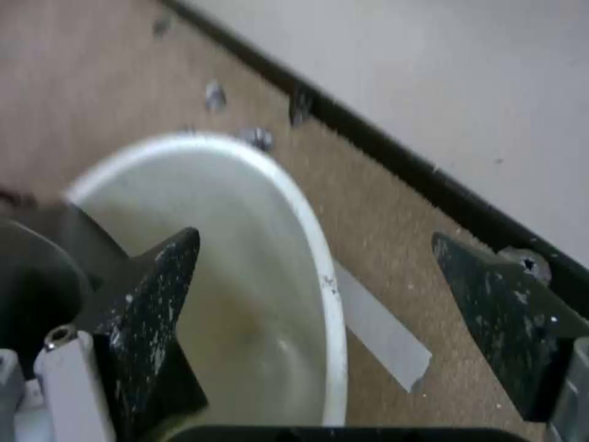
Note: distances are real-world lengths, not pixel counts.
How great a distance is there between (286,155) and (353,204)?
14.7 centimetres

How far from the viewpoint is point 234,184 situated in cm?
25.8

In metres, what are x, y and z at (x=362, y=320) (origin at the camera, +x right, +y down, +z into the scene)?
(0.097, 0.107, 0.431)

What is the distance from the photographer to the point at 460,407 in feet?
1.193

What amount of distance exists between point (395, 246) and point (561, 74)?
0.252 metres

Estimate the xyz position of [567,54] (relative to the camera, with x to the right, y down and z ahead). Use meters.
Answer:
(0.224, -0.103, 0.242)

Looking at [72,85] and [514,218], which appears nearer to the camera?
[514,218]

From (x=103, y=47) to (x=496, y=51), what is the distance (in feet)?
3.109

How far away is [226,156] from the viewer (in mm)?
247

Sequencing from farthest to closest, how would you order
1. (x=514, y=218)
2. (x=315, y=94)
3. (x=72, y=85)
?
(x=72, y=85)
(x=315, y=94)
(x=514, y=218)

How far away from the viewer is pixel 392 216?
1.562 ft

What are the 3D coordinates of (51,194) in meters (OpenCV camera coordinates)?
(-0.547, -0.045, 0.658)

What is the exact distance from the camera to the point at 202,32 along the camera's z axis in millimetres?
754

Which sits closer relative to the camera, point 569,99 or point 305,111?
point 569,99

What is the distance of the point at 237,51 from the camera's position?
688mm

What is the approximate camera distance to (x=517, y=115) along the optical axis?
0.301 m

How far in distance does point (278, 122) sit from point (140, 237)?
374 millimetres

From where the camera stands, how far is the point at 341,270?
1.524 ft

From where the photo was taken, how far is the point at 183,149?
0.250m

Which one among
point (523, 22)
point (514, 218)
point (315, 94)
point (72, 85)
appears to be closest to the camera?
point (523, 22)

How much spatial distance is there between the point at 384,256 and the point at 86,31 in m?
0.984

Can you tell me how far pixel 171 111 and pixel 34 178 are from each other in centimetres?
35.0
